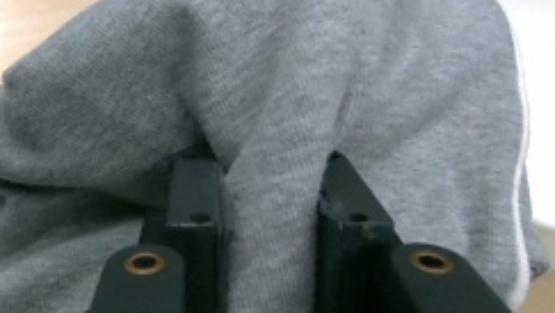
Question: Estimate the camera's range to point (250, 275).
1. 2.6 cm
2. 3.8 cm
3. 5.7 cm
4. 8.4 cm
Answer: 4

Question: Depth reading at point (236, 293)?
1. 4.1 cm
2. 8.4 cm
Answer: 2

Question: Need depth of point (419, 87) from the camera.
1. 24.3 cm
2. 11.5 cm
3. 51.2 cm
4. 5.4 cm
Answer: 2

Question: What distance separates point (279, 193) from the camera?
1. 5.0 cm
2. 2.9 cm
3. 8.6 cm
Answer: 3

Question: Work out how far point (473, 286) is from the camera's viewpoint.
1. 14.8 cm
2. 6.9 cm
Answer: 2

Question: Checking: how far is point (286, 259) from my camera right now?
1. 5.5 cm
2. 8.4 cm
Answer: 2

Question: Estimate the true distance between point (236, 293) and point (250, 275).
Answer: 0.4 cm

